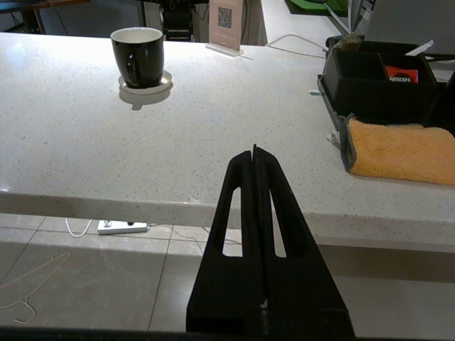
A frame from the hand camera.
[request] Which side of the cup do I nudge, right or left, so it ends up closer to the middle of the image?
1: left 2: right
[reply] 1
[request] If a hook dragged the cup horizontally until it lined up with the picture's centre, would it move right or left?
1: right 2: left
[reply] 1
